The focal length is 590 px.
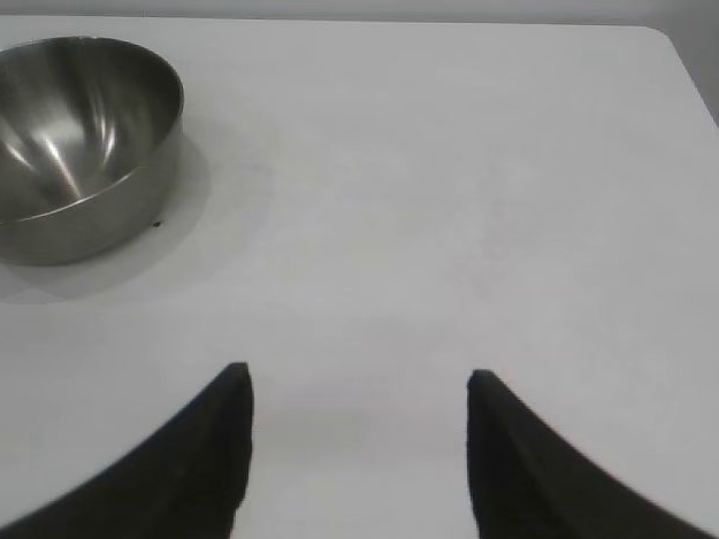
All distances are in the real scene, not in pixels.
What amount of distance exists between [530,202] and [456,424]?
20.1cm

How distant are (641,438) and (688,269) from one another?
143 mm

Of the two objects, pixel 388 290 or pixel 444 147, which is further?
pixel 444 147

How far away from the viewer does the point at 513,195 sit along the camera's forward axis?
0.472m

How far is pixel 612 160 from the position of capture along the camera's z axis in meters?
0.495

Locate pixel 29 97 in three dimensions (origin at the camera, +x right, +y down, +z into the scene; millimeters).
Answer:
(-269, -141, 485)

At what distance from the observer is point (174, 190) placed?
482 millimetres

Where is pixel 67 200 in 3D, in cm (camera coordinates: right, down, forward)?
(-23.2, -5.5, 47.5)

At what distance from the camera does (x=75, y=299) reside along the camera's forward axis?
416 mm

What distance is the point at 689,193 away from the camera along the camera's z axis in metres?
0.469

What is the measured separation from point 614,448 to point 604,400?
0.030 m

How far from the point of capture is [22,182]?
1.581 ft

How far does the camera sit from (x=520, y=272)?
423 mm

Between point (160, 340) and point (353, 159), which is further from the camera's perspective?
point (353, 159)

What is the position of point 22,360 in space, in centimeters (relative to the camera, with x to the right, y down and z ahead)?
(-21.6, 5.8, 38.6)

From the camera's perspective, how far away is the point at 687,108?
0.536m

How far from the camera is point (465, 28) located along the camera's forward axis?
629mm

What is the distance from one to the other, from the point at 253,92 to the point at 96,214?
0.777ft

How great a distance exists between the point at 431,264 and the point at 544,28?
1.147 feet

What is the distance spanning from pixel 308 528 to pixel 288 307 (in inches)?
5.69

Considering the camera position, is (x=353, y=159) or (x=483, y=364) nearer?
(x=483, y=364)
